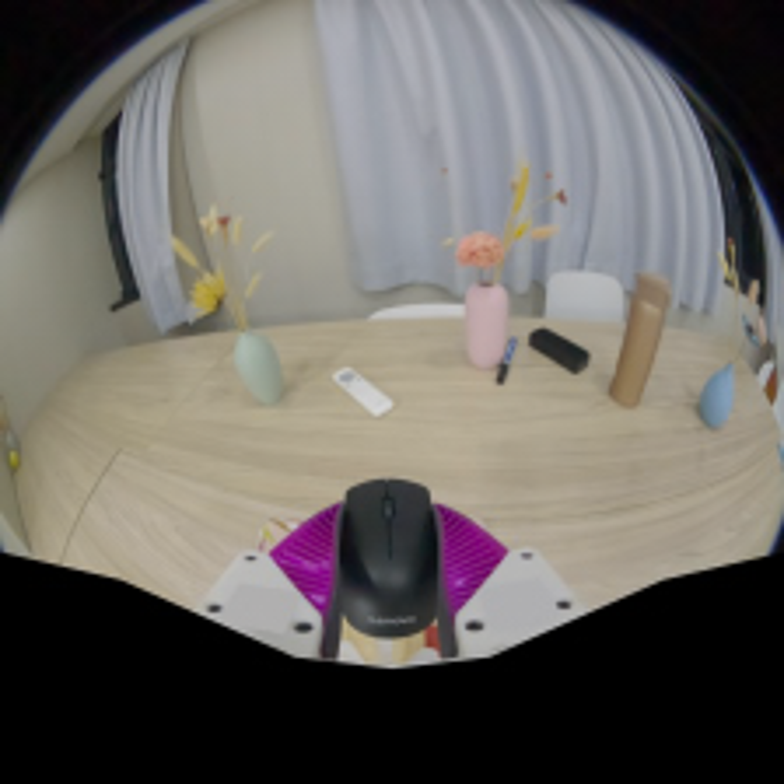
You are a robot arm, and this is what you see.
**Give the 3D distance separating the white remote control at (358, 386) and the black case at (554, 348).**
35.9 cm

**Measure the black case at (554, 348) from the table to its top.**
3.3 cm

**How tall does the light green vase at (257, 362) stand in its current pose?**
12.9 cm

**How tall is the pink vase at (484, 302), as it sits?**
14.1 cm

